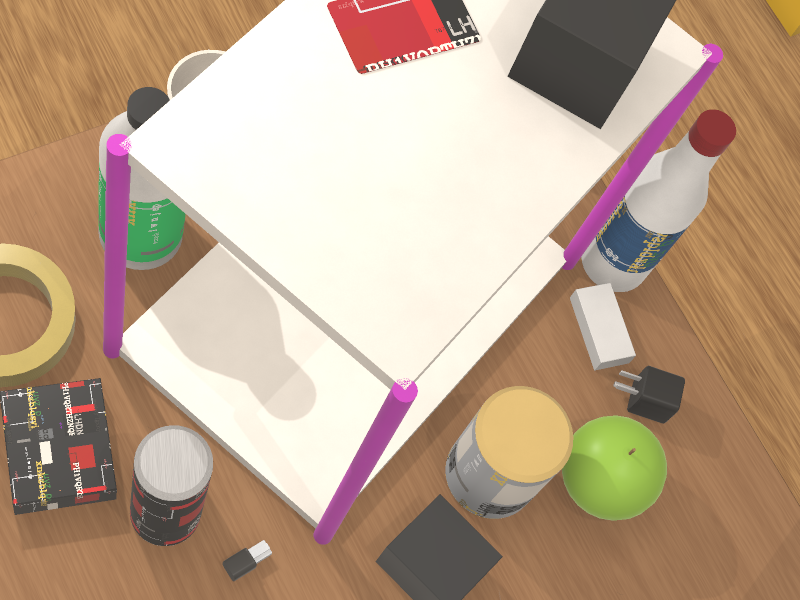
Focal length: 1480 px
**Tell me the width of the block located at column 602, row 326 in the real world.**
1.4 inches.

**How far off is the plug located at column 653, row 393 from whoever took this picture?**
46.9 inches.

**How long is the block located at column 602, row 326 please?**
2.8 inches.

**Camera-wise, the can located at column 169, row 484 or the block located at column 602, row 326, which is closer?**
The can.

